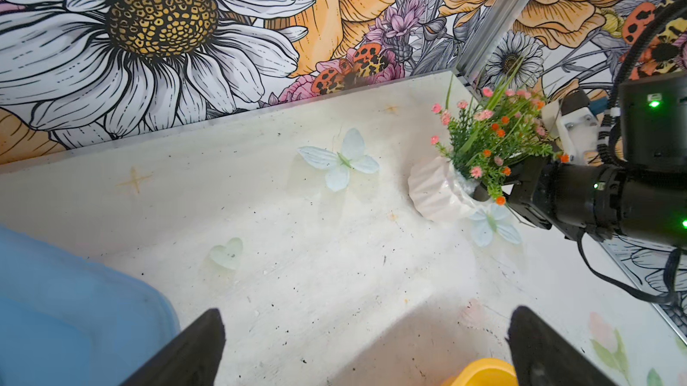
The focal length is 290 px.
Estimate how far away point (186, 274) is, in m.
0.300
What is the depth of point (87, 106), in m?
0.330
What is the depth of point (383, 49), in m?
0.514
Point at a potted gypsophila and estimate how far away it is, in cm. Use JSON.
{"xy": [496, 129], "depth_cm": 32.4}
